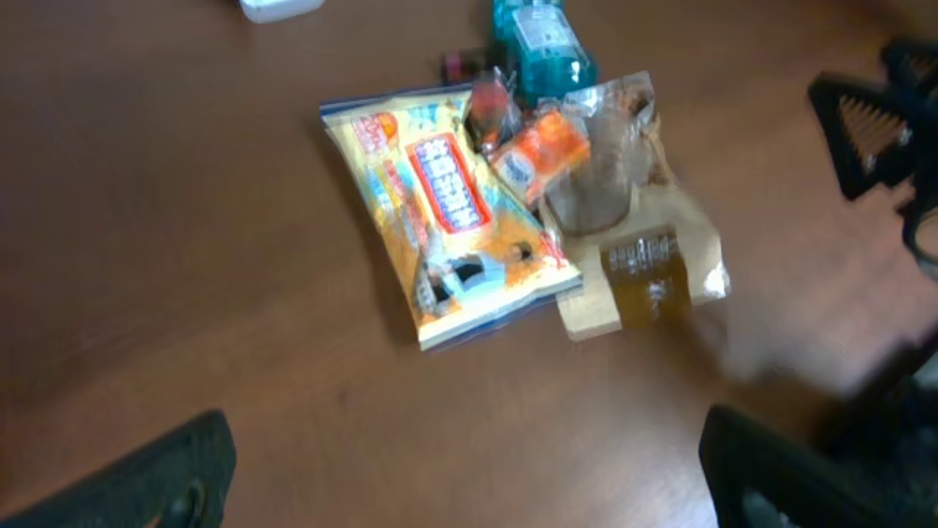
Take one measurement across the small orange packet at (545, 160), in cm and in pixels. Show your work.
True size ≈ 5.2 cm
Edge pixels: (521, 132), (559, 177)
Apparent size = √((559 − 521)² + (177 − 132)²) = 59 px
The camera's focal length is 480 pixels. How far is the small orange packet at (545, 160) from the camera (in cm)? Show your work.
Distance from the camera = focal length × true size / apparent size = 480 × 5.2 / 59 = 42.3 cm
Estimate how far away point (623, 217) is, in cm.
40.1
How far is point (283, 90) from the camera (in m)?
0.434
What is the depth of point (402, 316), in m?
0.364
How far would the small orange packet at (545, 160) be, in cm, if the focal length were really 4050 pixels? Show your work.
Distance from the camera = focal length × true size / apparent size = 4050 × 5.2 / 59 = 356.9 cm
